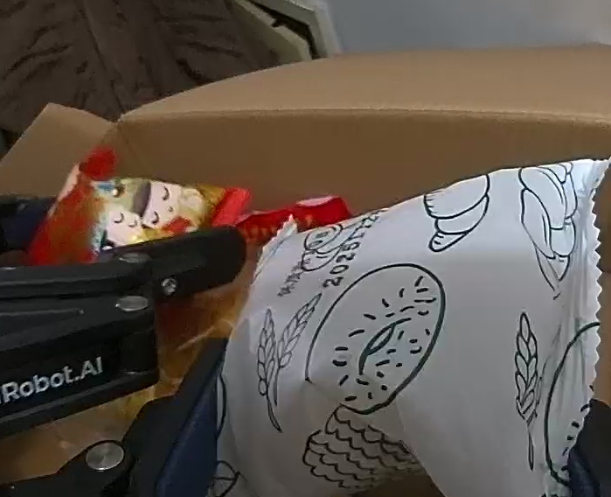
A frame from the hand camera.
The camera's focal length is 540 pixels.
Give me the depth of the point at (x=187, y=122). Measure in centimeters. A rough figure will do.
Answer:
22 cm.
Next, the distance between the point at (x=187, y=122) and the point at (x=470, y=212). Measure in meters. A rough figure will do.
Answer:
0.16 m.
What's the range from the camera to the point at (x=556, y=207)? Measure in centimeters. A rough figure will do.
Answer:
8 cm.
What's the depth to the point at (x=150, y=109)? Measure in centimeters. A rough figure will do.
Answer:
24 cm.
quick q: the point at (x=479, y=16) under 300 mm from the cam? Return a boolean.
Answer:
False
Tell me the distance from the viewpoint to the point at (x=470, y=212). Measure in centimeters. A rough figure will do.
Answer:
8 cm.
